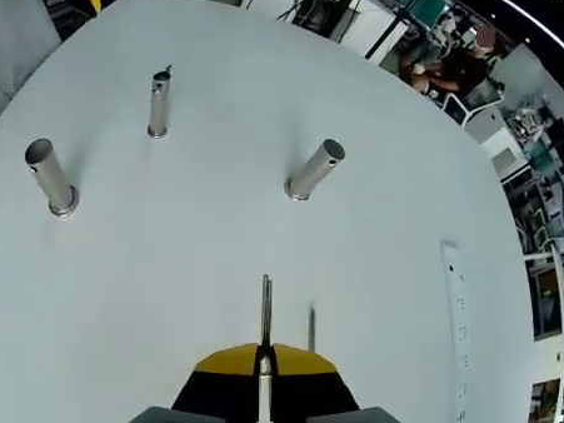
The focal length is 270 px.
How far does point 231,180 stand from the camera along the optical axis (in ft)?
0.728

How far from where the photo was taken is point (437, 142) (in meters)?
0.483

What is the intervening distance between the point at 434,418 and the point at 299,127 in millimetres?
386

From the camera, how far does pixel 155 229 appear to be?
17.5cm

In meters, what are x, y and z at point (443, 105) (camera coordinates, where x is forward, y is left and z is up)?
(1.730, -1.319, 0.860)

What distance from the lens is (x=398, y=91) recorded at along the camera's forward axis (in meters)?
0.509

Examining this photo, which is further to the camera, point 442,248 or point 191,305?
point 442,248

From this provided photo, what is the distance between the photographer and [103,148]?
0.599 feet

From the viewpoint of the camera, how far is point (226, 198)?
0.212 m

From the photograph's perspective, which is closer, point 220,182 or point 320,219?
point 220,182

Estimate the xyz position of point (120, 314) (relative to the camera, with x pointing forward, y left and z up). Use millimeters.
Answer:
(139, 104, -67)

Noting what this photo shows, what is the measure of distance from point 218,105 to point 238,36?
0.610 feet

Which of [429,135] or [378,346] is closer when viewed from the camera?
[378,346]

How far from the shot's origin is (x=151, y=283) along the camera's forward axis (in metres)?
0.158

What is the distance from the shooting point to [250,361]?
0.280ft

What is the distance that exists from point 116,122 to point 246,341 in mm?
218

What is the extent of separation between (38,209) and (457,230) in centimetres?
52.6
